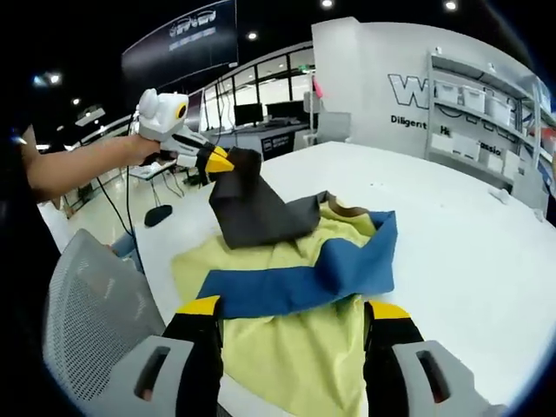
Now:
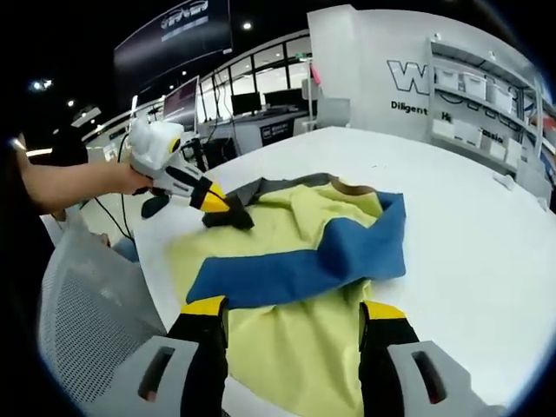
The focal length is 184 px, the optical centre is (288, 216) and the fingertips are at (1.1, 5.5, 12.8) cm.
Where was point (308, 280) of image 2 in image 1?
[305, 294]
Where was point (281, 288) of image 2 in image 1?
[279, 300]
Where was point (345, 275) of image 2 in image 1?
[338, 291]
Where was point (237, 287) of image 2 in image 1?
[239, 298]
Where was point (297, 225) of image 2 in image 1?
[296, 243]
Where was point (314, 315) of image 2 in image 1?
[309, 326]
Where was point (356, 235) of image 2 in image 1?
[350, 254]
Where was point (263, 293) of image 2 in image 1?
[263, 304]
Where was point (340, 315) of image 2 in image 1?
[333, 326]
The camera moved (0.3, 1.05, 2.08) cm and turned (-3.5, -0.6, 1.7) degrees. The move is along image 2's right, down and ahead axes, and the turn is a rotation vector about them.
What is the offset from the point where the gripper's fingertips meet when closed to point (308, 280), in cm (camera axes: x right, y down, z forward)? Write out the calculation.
In image 1: (305, 294)
Lens distortion: small
With the camera's turn undone = (305, 294) rotated by (3.5, 0.6, -1.7) degrees = (309, 281)
Shift in x = 309 - 308 = 1 px, too small to triangulate
Depth ~ 18.7 cm
Right of the camera ~ 2.2 cm
Down from the camera ~ 6.8 cm
From the fingertips = (right, down, depth) - fingertips = (2.2, 6.8, 18.7) - (1.1, 5.5, 12.8) = (1.1, 1.3, 5.9) cm
Between the fingers? no
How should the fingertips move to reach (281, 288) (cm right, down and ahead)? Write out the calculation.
In image 1: (279, 300)
Lens distortion: small
With the camera's turn undone = (279, 300) rotated by (3.5, 0.6, -1.7) degrees = (283, 287)
Shift in x = 283 - 281 = 2 px, too small to triangulate
Depth ~ 18.9 cm
Right of the camera ~ -0.8 cm
Down from the camera ~ 7.8 cm
From the fingertips = (right, down, depth) - fingertips = (-0.8, 7.8, 18.9) - (1.1, 5.5, 12.8) = (-1.9, 2.3, 6.1) cm
Between the fingers? no
